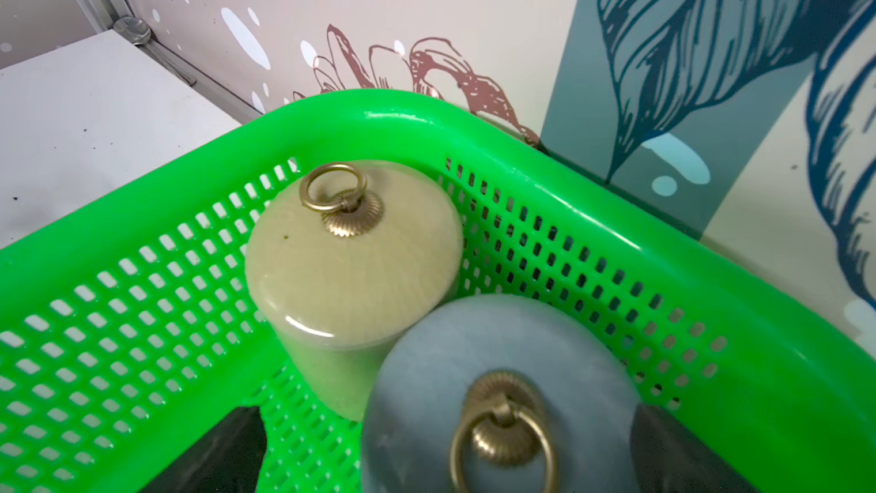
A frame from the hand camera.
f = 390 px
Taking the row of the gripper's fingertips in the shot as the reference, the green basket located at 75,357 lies above it.
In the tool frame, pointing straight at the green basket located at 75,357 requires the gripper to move down.
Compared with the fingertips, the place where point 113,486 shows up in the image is lower.
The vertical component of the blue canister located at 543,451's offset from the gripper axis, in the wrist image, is 8 mm down.
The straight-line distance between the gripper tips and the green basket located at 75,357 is 149 mm.
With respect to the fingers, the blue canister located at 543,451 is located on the right.
